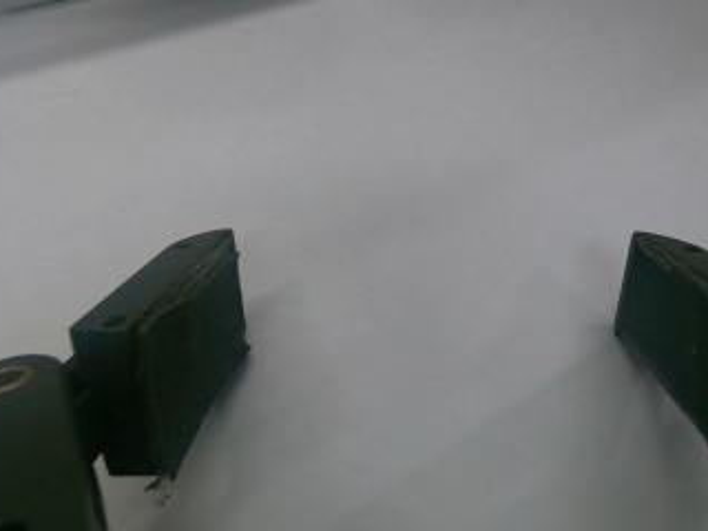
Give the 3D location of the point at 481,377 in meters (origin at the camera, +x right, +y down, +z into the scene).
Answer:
(0.026, 0.023, 0.096)

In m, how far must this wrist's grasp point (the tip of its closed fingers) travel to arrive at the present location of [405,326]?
0.018

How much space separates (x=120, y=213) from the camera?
126 millimetres

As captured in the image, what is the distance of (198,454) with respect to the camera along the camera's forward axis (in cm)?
9.2

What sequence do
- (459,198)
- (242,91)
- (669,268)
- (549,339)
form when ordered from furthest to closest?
1. (242,91)
2. (459,198)
3. (549,339)
4. (669,268)

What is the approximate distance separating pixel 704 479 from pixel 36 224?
0.515ft

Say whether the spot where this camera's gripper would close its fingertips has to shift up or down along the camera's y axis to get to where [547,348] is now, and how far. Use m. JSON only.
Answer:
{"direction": "down", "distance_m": 0.022}

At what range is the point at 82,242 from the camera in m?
0.122

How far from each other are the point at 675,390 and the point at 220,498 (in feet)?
0.256

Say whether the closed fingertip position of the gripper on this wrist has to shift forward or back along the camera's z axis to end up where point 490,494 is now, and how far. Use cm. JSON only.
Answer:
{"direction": "back", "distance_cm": 2.3}

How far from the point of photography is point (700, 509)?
79 mm

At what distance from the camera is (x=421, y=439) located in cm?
9.0

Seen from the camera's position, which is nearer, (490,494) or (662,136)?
(490,494)

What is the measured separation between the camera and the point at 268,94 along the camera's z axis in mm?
151

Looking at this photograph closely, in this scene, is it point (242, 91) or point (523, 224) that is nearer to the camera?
point (523, 224)

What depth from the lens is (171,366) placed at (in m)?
0.069

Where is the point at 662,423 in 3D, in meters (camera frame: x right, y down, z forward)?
(0.060, 0.031, 0.088)

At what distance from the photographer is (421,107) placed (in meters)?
0.144

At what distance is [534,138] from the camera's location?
135 millimetres

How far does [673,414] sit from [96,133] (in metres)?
0.162

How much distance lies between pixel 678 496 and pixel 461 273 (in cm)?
6.0

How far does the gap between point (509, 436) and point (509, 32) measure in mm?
141

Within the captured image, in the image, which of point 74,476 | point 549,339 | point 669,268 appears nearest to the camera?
point 74,476

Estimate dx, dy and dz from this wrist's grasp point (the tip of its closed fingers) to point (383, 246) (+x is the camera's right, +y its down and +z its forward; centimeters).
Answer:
(-0.8, 0.0, 0.9)

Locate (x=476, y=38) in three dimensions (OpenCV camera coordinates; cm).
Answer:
(4.3, -7.9, 16.4)

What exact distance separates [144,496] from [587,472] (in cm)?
7.8

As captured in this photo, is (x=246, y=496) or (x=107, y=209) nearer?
(x=246, y=496)
